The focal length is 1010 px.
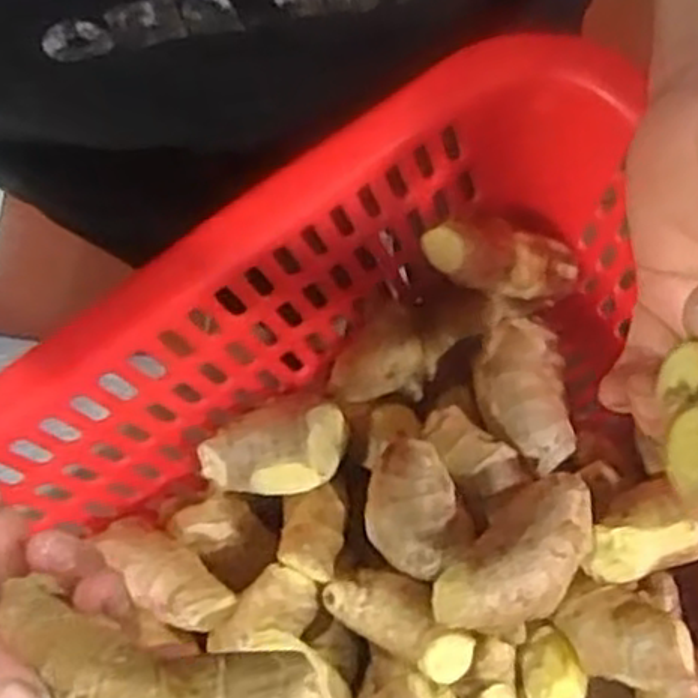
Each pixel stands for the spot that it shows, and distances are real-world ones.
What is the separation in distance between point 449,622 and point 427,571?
0.088 ft

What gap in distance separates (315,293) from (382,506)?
8.2 cm

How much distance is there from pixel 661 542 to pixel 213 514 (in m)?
0.169

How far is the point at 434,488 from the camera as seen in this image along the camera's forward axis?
36.8 cm

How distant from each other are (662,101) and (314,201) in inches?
4.59

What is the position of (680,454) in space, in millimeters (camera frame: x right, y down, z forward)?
(76, 24, 223)

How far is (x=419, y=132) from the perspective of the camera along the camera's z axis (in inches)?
13.29

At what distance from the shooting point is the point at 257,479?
0.385m

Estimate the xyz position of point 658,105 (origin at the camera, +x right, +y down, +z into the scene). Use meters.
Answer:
(0.093, -0.073, 0.292)

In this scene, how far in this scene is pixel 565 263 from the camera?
0.402 meters

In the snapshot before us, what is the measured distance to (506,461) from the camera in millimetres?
381

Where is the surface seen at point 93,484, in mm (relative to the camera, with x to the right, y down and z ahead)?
(-92, 50, 393)

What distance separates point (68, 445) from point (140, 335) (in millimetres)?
52

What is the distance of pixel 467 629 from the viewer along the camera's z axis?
346 millimetres

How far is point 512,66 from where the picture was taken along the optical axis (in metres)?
0.323

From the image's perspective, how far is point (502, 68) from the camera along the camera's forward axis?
0.325 m

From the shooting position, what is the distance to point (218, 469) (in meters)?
0.388
